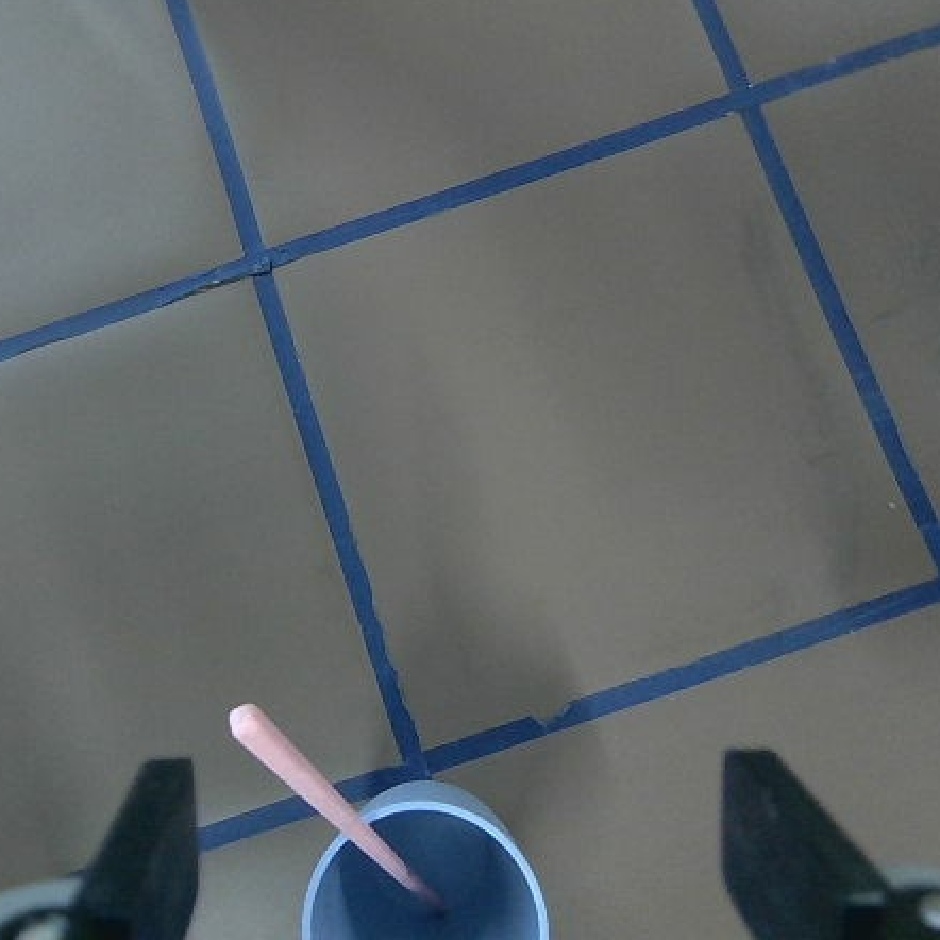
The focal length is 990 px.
Question for the scene: gripper goes 7 in ahead in its facing direction — is the pale-pink chopstick still beyond it? Write 1 for yes and 0 for no.

0

Please check if the fingers are aligned to the pale-pink chopstick within 0.8 in. Write 1 for yes and 0 for no.

0

With respect to the gripper, is the cup located on the left or on the right? Answer in a sentence.

Relative to the end effector, the cup falls on the right.

How far forward until the jaws are level with the cup? Answer in a sentence.

The cup lies ahead of the gripper tips, along the gripper axis, by 9.3 in.

